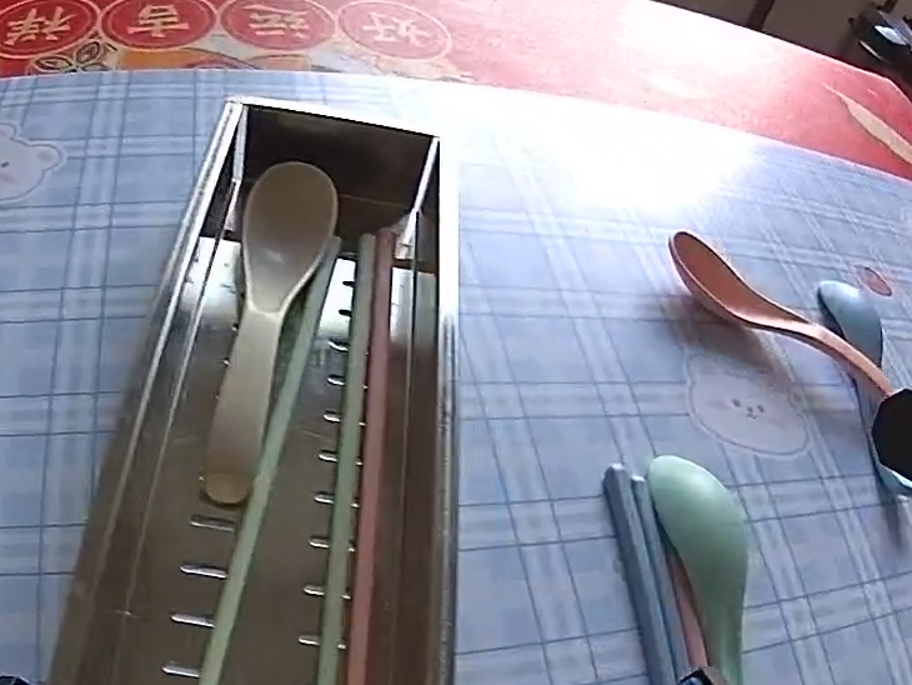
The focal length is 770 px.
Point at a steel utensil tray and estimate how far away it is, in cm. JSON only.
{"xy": [434, 576], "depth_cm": 19.6}
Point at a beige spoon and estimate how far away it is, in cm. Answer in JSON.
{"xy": [265, 301], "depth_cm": 26.7}
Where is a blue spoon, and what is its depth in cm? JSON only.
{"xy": [852, 326], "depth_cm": 33.3}
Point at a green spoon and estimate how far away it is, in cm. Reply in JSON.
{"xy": [702, 551], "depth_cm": 24.3}
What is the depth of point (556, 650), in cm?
23.3
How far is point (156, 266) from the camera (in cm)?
29.0
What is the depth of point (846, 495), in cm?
28.9
